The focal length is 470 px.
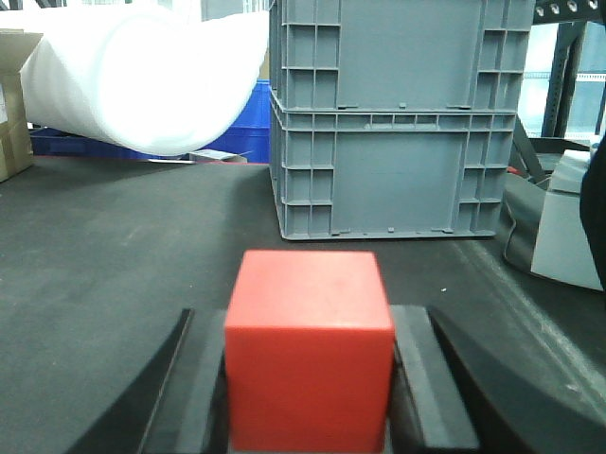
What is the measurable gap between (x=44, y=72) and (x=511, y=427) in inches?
52.26

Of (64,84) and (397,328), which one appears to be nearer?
(397,328)

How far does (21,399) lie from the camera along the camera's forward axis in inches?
17.59

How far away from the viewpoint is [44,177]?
3.937 feet

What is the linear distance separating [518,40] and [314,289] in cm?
80.2

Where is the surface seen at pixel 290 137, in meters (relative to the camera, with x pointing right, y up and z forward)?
(-0.020, 0.123, 0.775)

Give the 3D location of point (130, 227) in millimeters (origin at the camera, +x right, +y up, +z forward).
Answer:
(-322, -30, 883)

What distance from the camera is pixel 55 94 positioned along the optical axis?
115.7cm

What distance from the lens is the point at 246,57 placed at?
1410 millimetres

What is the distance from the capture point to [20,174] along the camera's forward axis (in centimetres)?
122.4

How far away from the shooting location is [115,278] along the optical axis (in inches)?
26.95

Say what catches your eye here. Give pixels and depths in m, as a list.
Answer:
- stacked grey plastic crates [394,123]: 0.781 m
- small bright-red magnetic block [309,356]: 0.090 m

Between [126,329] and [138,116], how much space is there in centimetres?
74.3

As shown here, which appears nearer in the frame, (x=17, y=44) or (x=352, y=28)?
(x=352, y=28)

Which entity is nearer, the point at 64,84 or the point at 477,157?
the point at 477,157

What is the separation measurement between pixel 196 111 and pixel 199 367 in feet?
4.142

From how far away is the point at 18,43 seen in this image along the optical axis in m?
1.150

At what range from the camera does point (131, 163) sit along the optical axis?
53.98 inches
